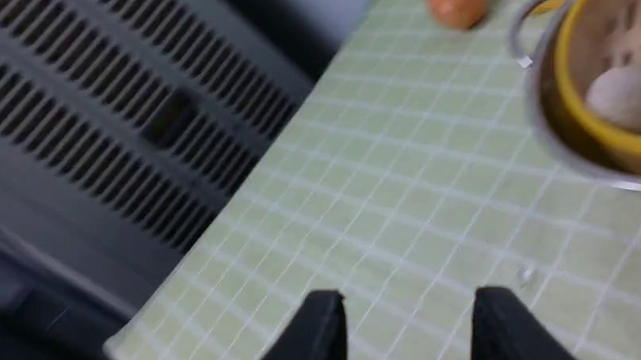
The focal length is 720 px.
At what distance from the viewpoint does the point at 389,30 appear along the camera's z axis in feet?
2.923

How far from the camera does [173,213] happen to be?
1.088 m

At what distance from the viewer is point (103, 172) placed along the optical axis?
1.032 m

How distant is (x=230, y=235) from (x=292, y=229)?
12.1 cm

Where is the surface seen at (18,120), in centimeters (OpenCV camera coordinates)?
(-39.0, -7.8, 97.4)

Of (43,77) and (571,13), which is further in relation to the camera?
(43,77)

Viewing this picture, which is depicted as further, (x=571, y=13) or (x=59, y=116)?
(x=59, y=116)

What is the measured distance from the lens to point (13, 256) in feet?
3.320

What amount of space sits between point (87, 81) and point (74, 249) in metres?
0.232

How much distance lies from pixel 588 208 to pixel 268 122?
717mm

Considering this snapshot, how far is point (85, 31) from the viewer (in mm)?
1007

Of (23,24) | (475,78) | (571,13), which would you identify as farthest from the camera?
(23,24)

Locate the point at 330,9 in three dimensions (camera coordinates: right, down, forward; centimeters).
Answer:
(1.6, -27.0, 113.2)

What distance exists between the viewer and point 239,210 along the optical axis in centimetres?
87.6

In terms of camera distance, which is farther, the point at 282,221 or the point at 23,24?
the point at 23,24

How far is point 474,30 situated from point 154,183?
0.540m

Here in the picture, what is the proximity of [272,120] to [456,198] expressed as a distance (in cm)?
59.3

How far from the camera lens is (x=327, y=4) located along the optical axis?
1.122 metres

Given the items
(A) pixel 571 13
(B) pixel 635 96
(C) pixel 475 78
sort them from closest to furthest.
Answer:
(B) pixel 635 96
(A) pixel 571 13
(C) pixel 475 78

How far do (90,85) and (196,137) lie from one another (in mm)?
164

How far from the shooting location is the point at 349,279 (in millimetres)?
642

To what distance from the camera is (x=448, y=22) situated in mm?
756

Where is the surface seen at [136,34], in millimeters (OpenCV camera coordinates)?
(-259, -207, 1040)
